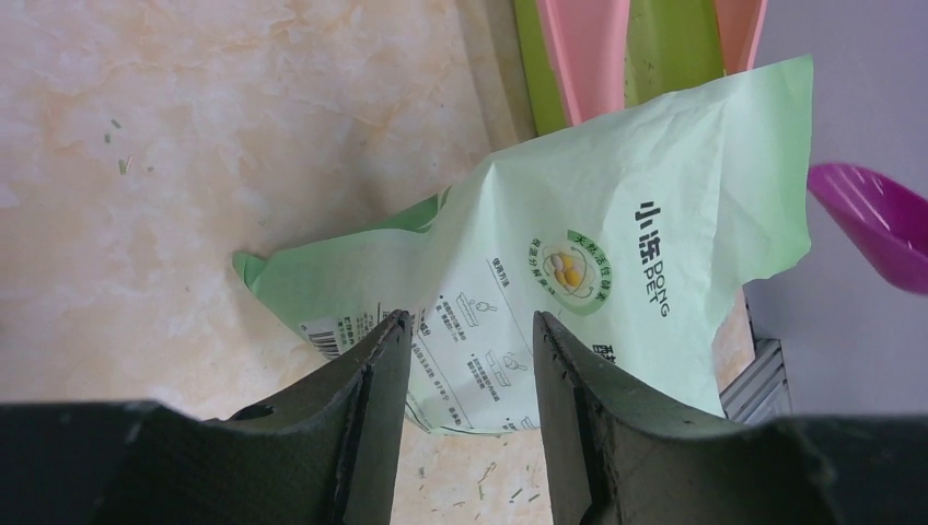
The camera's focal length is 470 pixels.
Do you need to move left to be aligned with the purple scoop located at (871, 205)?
No

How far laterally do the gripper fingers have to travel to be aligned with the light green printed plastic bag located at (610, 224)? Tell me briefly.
65 mm to the right, more or less.

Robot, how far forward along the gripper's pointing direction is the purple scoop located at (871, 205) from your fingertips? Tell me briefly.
141 mm from the fingertips.

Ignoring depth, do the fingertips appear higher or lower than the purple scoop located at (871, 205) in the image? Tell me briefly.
In the image, the fingertips appear lower than the purple scoop located at (871, 205).

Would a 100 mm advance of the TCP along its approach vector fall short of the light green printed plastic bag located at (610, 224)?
No

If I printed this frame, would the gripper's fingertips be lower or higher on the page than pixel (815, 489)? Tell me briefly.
The gripper's fingertips are higher in the frame.

